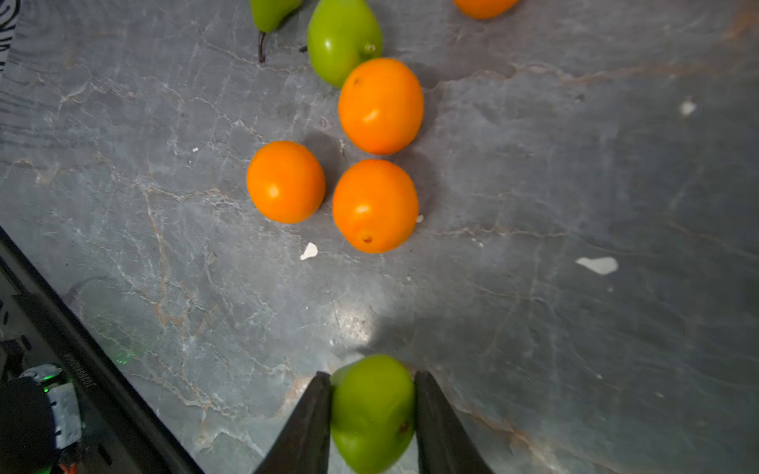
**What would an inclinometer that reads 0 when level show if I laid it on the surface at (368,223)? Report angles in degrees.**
22 degrees

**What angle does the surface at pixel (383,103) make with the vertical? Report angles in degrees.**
71 degrees

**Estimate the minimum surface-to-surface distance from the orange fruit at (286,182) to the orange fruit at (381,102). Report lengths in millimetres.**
18 mm

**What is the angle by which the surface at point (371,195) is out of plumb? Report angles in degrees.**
75 degrees

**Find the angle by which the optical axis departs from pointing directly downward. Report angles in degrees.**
18 degrees

